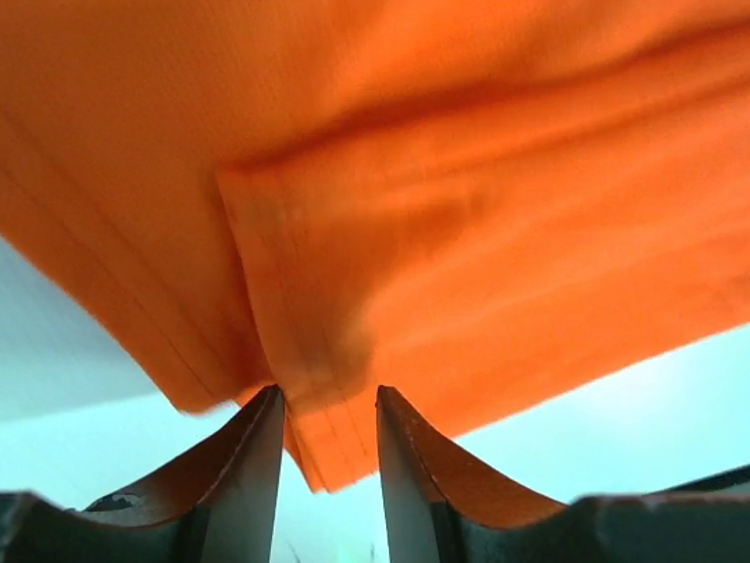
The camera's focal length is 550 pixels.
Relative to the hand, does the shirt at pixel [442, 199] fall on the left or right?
right

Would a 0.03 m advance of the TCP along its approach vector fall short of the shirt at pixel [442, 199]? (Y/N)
N

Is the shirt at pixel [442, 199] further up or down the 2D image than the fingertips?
up

